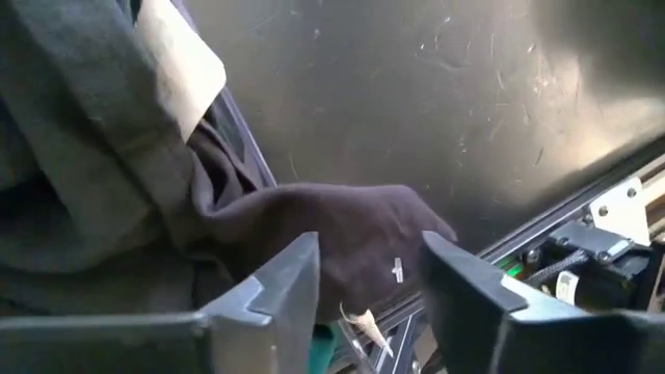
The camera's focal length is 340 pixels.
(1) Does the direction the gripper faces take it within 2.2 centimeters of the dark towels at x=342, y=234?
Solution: yes
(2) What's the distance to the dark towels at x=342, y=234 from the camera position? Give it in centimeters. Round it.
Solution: 13 centimeters
